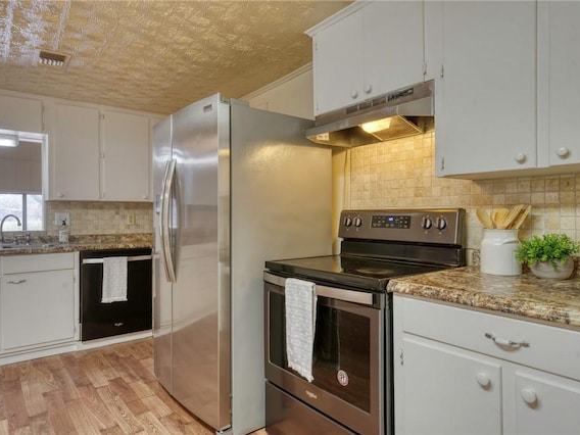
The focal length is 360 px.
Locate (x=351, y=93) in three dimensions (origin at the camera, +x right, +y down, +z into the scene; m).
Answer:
(0.31, -0.63, 1.86)

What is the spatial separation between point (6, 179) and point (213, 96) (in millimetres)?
2903

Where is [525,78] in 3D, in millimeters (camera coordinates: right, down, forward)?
(832, -493, 1302)

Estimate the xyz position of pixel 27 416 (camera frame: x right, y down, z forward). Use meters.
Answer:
(-1.52, 1.15, 2.07)

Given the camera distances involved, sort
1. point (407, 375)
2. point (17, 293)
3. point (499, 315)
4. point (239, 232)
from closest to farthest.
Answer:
point (499, 315) < point (407, 375) < point (239, 232) < point (17, 293)

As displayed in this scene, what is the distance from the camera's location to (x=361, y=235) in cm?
215

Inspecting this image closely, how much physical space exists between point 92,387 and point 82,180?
196 cm

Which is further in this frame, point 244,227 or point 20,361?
point 20,361

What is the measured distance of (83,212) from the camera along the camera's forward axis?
12.2 feet

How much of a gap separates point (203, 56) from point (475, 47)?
5.80 ft

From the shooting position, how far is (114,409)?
215 cm

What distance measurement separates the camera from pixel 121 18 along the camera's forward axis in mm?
2020

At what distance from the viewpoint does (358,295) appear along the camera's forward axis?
56.2 inches

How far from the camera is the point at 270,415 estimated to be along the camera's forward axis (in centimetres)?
192

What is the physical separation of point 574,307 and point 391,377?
2.19ft

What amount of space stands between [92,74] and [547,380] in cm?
328

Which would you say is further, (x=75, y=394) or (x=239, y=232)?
(x=75, y=394)

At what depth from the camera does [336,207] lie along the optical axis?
247cm

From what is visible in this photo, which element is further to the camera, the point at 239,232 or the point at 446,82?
the point at 239,232

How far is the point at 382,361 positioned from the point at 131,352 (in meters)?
2.48

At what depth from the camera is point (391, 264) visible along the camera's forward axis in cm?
186

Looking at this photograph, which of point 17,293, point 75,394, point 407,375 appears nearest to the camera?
point 407,375

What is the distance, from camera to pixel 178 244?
211cm
